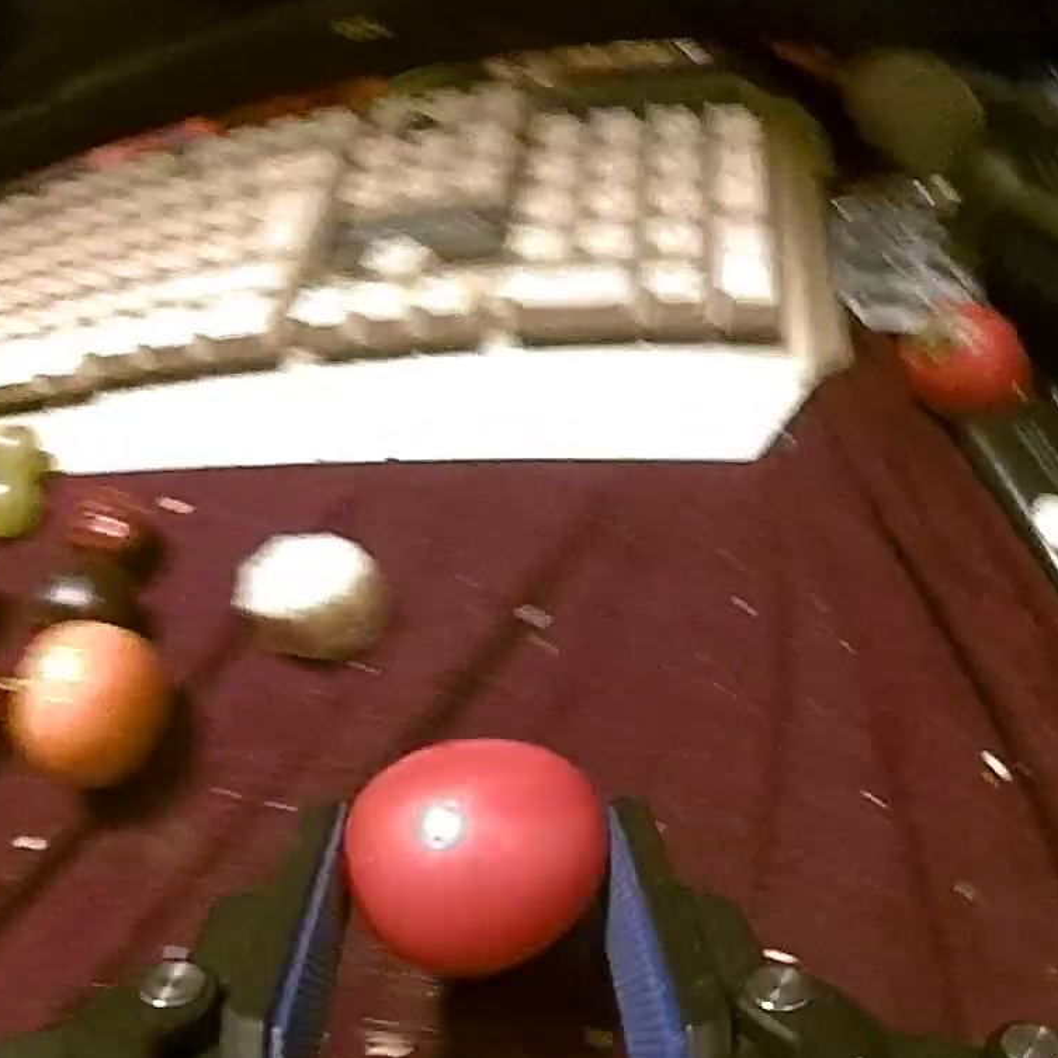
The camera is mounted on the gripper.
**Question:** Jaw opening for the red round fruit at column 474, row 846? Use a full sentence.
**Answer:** In reality, the red round fruit at column 474, row 846 is 33 millimetres wide.

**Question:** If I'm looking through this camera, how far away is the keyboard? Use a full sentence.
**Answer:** The z-distance from the camera to the keyboard is 231 millimetres.

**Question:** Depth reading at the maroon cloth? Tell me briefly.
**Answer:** The maroon cloth is at a depth of 164 millimetres.

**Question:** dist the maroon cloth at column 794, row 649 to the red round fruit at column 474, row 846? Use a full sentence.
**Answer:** From the maroon cloth at column 794, row 649 to the red round fruit at column 474, row 846 it is 93 millimetres.

